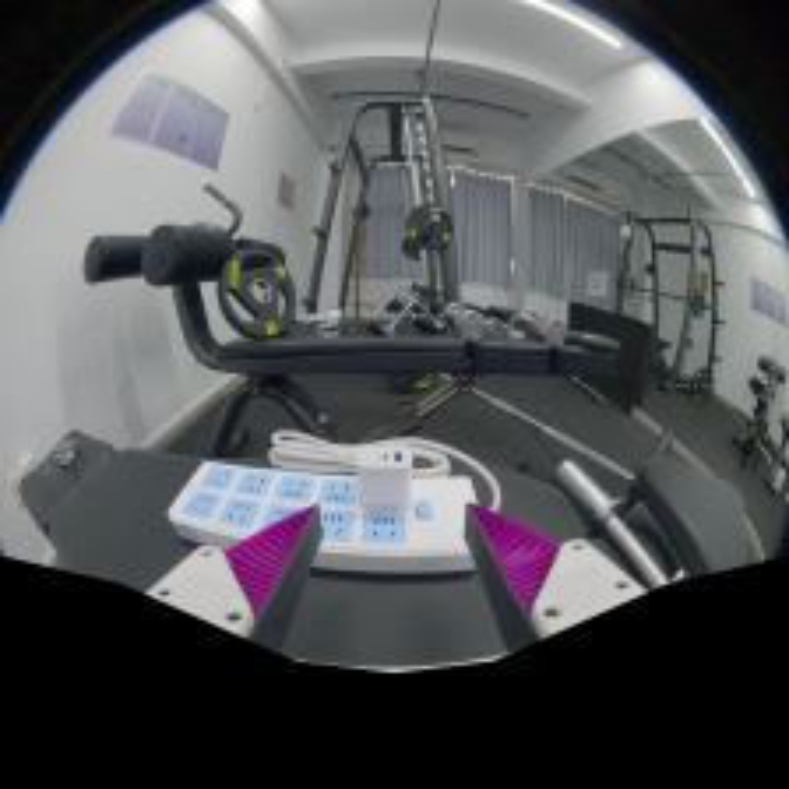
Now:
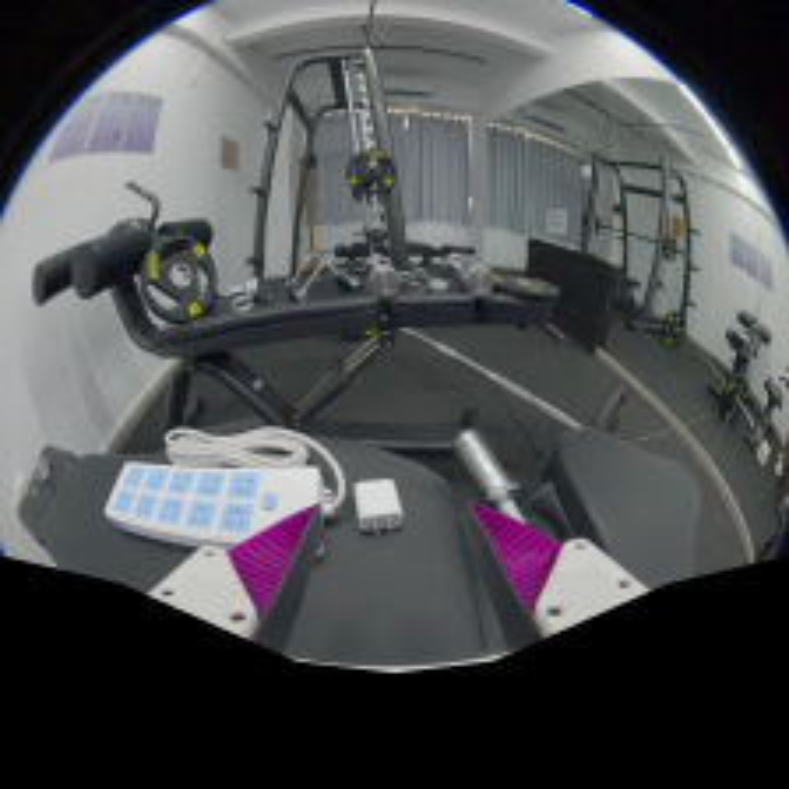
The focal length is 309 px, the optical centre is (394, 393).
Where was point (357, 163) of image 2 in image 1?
[417, 216]
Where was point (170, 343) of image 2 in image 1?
[241, 357]
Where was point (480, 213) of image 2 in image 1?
[522, 276]
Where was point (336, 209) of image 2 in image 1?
[383, 264]
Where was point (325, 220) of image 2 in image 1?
[372, 274]
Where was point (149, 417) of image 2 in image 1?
[186, 439]
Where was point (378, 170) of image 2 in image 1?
[438, 225]
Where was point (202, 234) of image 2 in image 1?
[280, 257]
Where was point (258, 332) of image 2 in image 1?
[344, 360]
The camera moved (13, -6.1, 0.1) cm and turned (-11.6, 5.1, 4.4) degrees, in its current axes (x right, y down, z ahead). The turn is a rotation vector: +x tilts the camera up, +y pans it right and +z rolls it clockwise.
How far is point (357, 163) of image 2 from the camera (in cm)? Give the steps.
Match in image 1: (417, 216)
Lens distortion: too large to triangulate
Depth ≈ 151.3 cm
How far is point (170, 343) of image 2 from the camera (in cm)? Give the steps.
Match in image 1: (241, 357)
Lens distortion: too large to triangulate
Depth ≈ 63.0 cm
